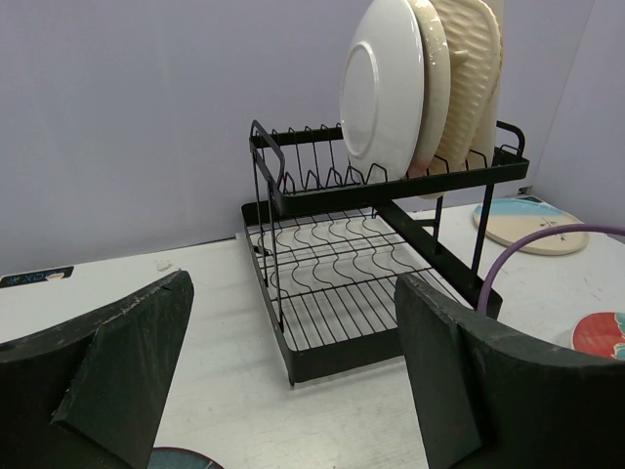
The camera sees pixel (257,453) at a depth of 39 cm.
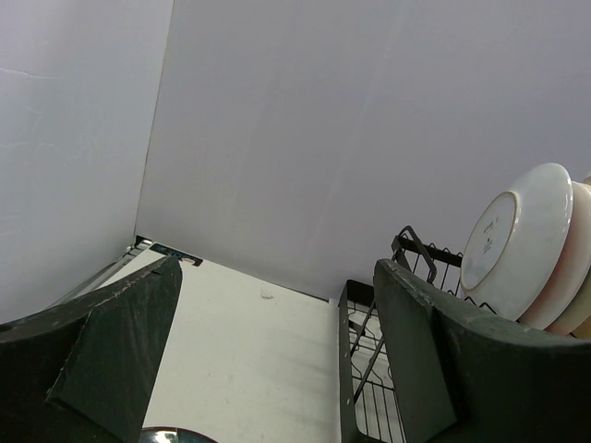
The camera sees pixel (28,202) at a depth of 46 cm.
